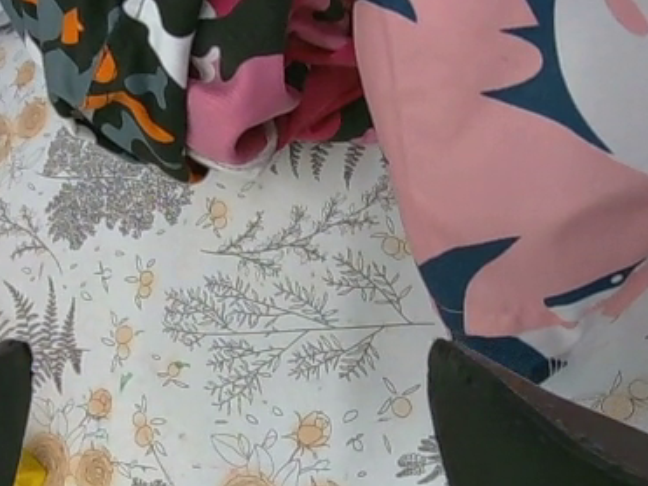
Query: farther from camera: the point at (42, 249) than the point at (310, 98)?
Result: yes
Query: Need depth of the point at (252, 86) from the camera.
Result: Looks like 236mm.
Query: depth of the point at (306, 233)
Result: Close to 361mm.
